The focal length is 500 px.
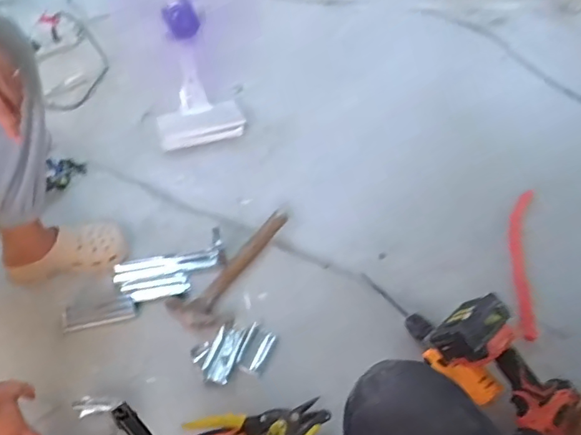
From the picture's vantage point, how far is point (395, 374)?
0.47 m

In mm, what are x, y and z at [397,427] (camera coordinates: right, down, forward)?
(93, 190, 443)

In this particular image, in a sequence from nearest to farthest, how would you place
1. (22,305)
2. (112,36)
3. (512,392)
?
(512,392), (22,305), (112,36)

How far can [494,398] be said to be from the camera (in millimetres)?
806

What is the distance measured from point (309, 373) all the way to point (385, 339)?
0.14 metres

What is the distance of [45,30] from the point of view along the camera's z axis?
4.995ft

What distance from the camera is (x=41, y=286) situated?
0.92m

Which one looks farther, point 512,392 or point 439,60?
point 439,60

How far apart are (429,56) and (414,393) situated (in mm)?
1350

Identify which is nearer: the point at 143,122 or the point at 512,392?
the point at 512,392

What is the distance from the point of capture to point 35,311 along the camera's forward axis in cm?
90.9

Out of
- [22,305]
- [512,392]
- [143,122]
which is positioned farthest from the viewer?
[143,122]

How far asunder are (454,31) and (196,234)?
969 mm

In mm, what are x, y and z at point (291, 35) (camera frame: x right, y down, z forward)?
(-13, -599, 1790)

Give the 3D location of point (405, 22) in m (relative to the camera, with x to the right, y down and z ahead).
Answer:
(0.322, -0.559, 1.609)

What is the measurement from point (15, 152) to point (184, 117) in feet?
1.73

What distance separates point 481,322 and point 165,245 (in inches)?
24.75

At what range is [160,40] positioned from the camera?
1.52 m

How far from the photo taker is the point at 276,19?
1.78 metres

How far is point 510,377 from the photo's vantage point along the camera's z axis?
2.628ft

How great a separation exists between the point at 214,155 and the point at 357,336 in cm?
65.3

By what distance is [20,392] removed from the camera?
678 millimetres

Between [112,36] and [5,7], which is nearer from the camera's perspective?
[112,36]
